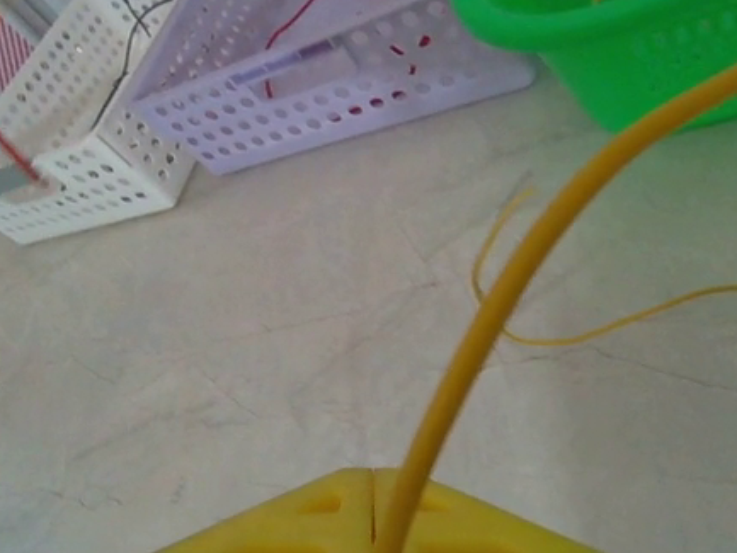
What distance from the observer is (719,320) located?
24.1 cm

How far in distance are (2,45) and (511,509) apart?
2.895 feet

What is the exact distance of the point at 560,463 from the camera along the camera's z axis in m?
0.24

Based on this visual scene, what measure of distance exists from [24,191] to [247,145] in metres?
0.18

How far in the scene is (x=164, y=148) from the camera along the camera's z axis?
46.9 centimetres

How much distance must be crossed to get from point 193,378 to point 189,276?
82mm

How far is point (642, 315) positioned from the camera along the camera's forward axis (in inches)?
10.12

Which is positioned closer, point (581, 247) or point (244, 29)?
point (581, 247)

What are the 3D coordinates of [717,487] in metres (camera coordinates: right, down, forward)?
(0.110, 0.066, 0.212)

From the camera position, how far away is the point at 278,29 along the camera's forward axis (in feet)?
1.83

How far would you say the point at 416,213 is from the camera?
13.85 inches

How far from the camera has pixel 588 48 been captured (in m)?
0.24

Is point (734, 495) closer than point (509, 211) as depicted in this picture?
Yes

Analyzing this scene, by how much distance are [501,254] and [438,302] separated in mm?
36

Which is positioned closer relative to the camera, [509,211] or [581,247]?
[581,247]

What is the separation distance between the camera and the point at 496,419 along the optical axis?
0.865 feet

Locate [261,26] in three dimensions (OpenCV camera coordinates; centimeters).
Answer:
(-9.0, -21.0, 55.2)

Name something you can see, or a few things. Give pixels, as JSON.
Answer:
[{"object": "yellow cable", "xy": [557, 216]}]
